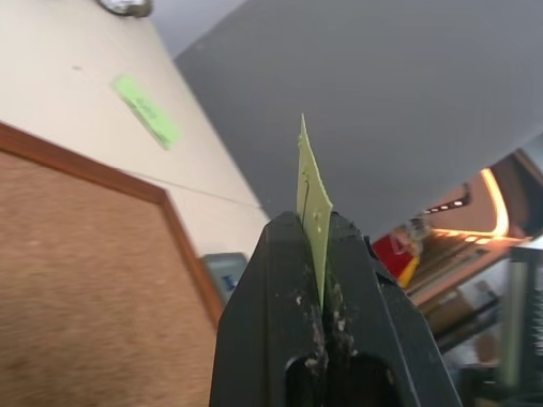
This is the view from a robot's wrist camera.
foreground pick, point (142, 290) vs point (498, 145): Point (142, 290)
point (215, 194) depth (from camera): 47.8 cm
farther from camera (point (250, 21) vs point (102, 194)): Point (250, 21)
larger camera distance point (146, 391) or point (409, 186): Point (409, 186)
